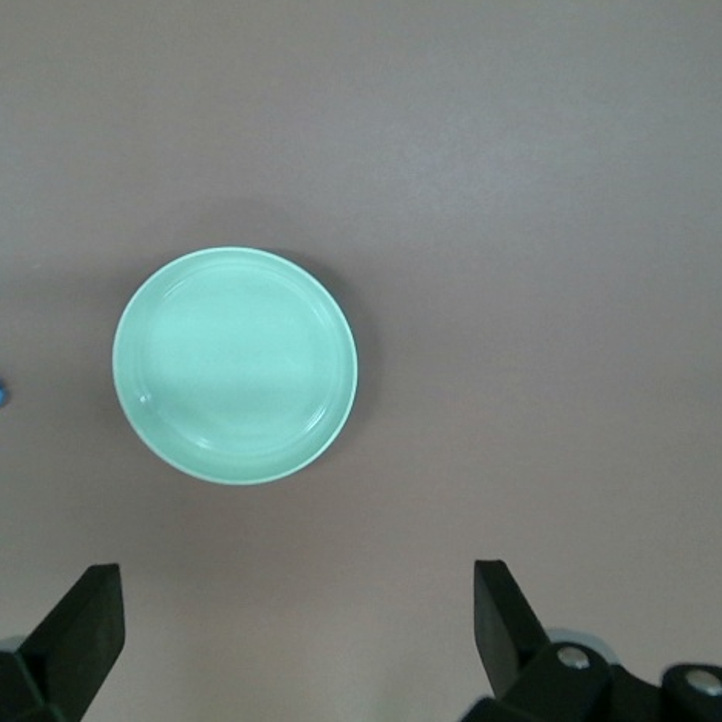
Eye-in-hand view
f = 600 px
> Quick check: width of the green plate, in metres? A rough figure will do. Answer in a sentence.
For the green plate, the width is 0.20 meters.
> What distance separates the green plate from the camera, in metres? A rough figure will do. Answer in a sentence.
Seen from the camera, the green plate lies at a depth of 0.50 meters.
